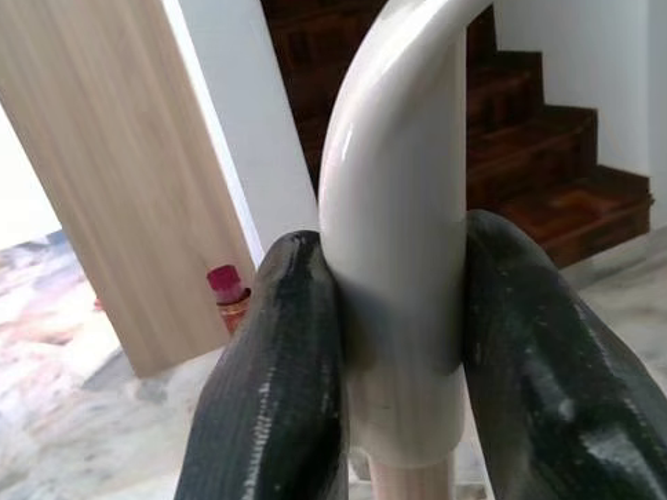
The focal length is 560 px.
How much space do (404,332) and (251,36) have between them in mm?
1009

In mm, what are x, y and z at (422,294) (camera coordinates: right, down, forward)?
(12, 6, 78)

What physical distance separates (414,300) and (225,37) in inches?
39.70

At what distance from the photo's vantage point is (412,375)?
0.286ft

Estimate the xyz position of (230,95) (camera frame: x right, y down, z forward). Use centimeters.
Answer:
(-18.8, -28.2, 102.1)

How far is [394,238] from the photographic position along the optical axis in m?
0.073

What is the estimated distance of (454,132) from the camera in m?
0.069

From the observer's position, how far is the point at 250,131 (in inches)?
41.34

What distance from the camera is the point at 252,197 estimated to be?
1093 millimetres

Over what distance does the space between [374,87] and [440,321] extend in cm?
3.6

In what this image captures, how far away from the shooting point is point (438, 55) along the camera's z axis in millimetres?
61

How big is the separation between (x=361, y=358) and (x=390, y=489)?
0.130ft

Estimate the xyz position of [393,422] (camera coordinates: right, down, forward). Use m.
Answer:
(0.010, 0.029, 0.095)

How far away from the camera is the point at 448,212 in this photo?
74 millimetres

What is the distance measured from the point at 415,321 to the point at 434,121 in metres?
0.029

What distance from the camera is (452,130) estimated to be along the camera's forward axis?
6.9cm

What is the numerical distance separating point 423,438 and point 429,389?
1.4 centimetres

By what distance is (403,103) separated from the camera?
0.064 meters
